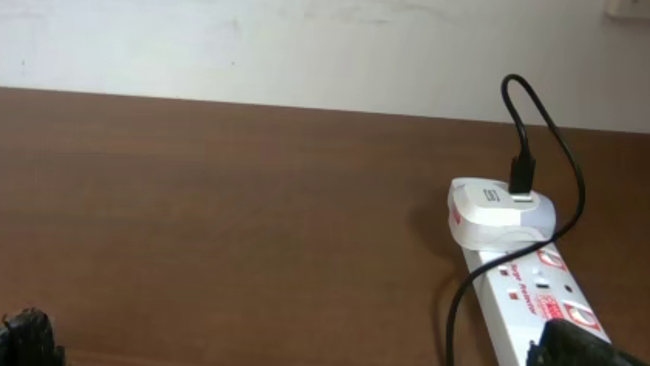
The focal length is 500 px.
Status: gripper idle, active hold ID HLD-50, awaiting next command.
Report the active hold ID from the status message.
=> HLD-50
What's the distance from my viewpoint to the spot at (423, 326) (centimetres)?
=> around 33.4 centimeters
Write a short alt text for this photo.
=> Charger with black cable on a power strip
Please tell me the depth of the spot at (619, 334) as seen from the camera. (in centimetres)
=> around 34.4 centimeters
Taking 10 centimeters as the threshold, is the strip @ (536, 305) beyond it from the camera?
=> yes
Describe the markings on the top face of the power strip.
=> It has red printed text and red markings on a white surface.
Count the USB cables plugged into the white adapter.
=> One
